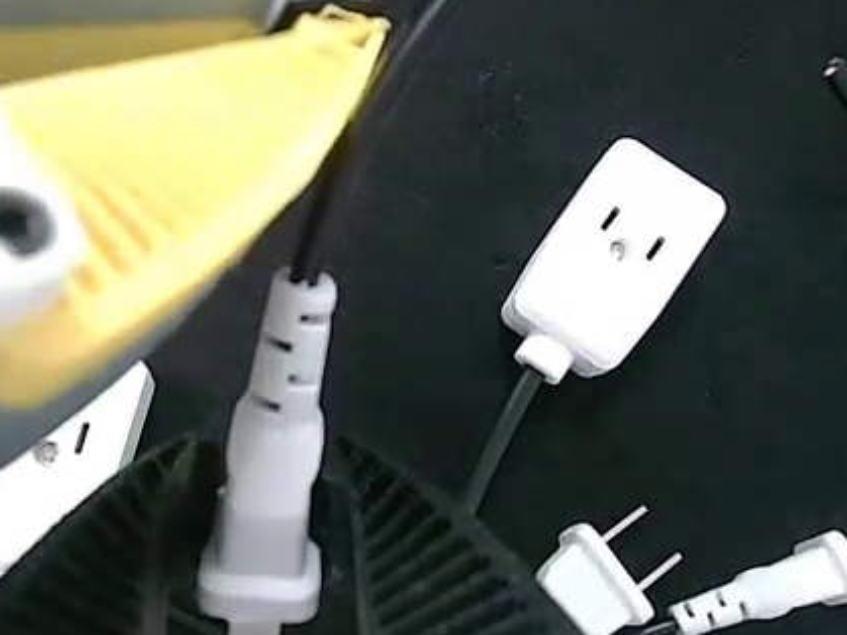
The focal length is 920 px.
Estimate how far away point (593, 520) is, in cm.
20.9
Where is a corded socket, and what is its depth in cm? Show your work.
Location: (613, 259)
Edge pixels: (537, 369), (678, 166)
Size in pixels = √((678 - 537)² + (369 - 166)²) = 247 px
Real size ≈ 5.7 cm
Distance from the camera = focal length × real size / size in pixels = 920 × 5.7 / 247 = 21.2 cm
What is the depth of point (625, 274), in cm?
20.3
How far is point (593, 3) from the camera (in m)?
0.240
